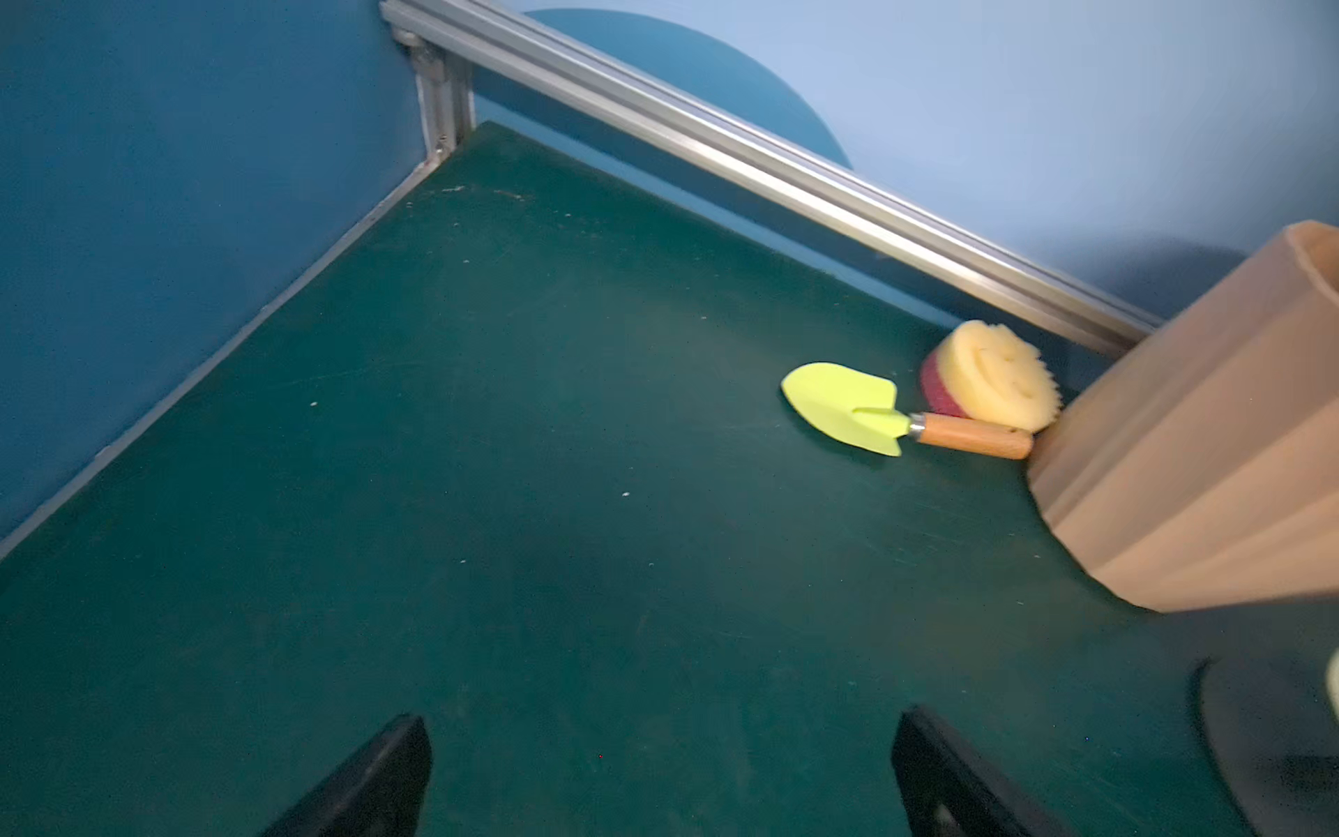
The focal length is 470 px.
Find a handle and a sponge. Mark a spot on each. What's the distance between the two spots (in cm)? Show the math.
Handle: pixel (946, 431), depth ≈ 35.1 cm
Sponge: pixel (987, 379), depth ≈ 37.0 cm
Gap in the image plane ≈ 6.0 cm
Depth gap = 37.0 − 35.1 = 1.9 cm
Distance = √(gap in the image plane² + depth gap²) = √(6.0² + 1.9²) = 6.3 cm
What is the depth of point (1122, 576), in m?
0.31
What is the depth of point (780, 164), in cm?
36.2
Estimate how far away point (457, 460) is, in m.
0.27
